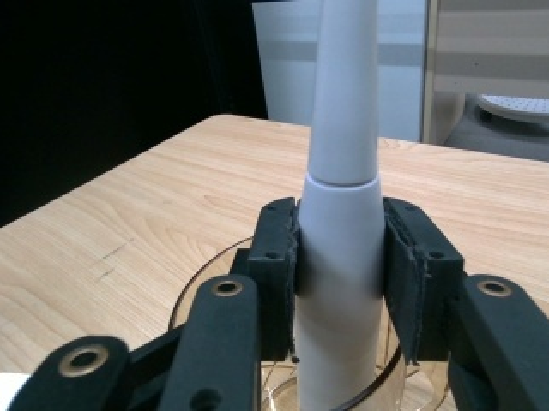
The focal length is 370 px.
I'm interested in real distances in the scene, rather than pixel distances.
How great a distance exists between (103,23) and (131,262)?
1.070 m

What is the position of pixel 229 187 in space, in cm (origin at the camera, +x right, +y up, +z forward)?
(-4.5, 1.8, 38.7)

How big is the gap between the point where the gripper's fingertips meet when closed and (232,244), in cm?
20.8

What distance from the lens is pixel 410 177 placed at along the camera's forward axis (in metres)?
0.347

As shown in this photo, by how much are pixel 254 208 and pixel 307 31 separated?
3.907 ft

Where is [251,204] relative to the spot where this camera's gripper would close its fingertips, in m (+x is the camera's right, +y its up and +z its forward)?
(-0.039, 0.007, 0.243)

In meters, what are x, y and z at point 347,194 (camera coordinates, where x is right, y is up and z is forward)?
(0.017, 0.003, 0.084)

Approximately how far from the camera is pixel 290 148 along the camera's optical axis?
1.441ft

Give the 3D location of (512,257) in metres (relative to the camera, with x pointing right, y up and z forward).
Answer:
(0.165, -0.037, 0.245)

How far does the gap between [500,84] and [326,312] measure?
1.274m

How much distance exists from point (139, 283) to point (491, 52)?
1190 millimetres

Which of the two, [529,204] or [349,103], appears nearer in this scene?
[349,103]

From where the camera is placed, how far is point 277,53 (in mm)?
1465

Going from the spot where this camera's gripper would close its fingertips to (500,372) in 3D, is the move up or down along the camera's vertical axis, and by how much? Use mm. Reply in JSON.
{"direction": "down", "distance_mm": 18}

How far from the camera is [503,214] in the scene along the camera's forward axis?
28.1 centimetres

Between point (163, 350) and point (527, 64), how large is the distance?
4.232 ft

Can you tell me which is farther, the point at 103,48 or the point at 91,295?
the point at 103,48

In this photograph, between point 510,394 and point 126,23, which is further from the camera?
point 126,23

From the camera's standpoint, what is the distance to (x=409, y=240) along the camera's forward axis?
0.269 feet

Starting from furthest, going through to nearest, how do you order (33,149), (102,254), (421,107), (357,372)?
(421,107) > (33,149) > (102,254) > (357,372)

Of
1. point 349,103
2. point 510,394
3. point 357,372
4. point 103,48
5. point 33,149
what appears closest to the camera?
point 510,394

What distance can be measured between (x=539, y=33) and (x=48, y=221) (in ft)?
3.998

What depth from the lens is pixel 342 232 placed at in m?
0.086

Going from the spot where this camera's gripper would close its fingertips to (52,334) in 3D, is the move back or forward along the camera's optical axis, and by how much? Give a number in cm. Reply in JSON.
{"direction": "forward", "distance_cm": 15.2}

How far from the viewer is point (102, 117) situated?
3.901 feet

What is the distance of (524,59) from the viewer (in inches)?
39.94

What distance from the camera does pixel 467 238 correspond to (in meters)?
0.267
